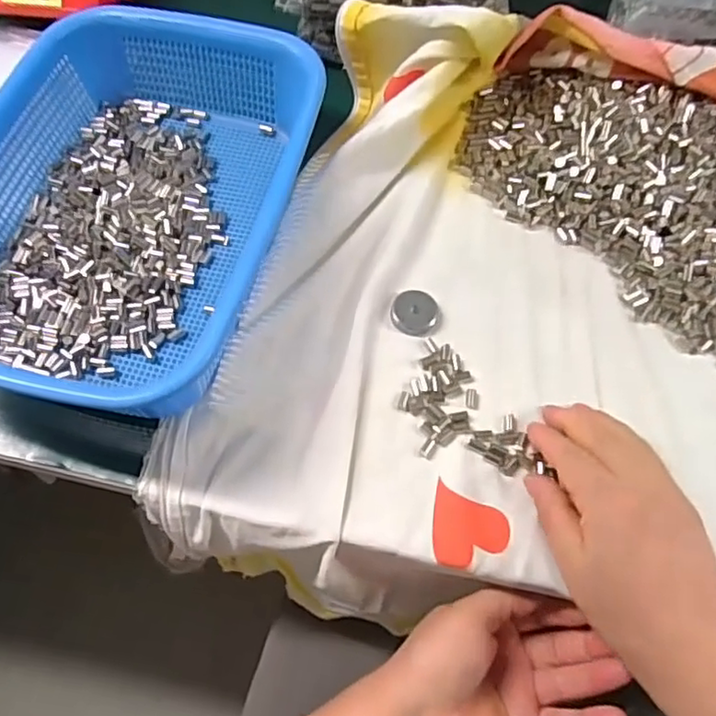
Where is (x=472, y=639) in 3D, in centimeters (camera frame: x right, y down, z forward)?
(5.9, 14.9, 34.4)

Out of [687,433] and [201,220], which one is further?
[201,220]

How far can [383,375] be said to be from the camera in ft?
1.29

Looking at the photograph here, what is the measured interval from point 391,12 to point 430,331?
0.21 m

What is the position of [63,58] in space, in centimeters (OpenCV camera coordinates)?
(-21.1, -21.3, 42.5)

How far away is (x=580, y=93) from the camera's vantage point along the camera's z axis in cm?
48.1

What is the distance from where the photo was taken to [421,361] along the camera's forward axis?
0.40m

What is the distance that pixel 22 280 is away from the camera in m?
0.39

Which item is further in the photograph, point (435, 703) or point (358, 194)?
point (358, 194)

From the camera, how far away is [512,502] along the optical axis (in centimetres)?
36.4

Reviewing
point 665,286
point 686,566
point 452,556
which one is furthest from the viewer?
point 665,286

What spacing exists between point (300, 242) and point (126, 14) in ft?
0.69

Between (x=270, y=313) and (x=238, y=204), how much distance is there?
96mm

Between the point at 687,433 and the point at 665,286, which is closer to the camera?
the point at 687,433

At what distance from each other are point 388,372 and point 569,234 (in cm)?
16.5

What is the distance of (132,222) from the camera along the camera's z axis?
42.0 centimetres

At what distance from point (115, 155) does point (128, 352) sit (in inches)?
6.35

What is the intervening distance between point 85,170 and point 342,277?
0.671 ft

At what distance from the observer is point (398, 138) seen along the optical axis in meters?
0.44

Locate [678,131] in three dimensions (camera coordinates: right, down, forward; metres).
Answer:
(0.221, -0.159, 0.461)

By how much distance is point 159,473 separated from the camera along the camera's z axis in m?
0.36

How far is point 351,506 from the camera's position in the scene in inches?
14.10

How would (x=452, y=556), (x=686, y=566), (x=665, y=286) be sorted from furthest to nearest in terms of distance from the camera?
(x=665, y=286) > (x=452, y=556) > (x=686, y=566)
